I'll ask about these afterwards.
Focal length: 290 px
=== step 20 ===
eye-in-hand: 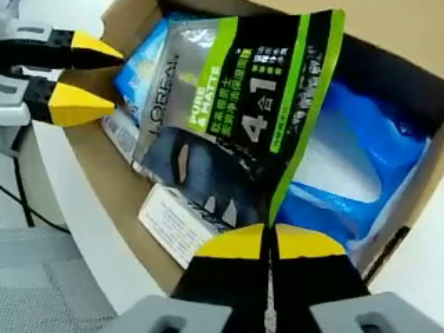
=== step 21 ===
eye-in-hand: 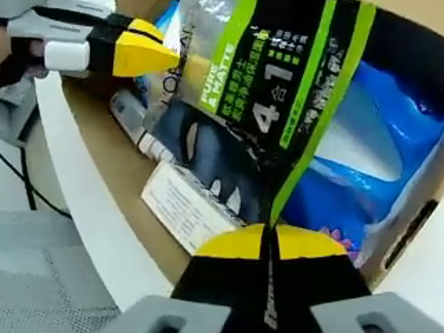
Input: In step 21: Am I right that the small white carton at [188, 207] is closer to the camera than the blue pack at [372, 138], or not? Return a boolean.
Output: false
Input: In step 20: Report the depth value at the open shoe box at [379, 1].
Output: 13.8 cm
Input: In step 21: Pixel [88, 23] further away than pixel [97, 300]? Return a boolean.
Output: false
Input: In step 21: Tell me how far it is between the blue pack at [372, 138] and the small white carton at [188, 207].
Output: 9.9 cm
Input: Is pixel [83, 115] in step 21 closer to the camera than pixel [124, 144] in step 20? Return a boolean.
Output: true
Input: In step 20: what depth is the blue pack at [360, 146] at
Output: 13.2 cm
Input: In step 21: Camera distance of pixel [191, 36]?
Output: 18.4 cm
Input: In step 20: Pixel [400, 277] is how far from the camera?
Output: 15.6 cm
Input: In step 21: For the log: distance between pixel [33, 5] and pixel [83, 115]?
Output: 9.8 cm
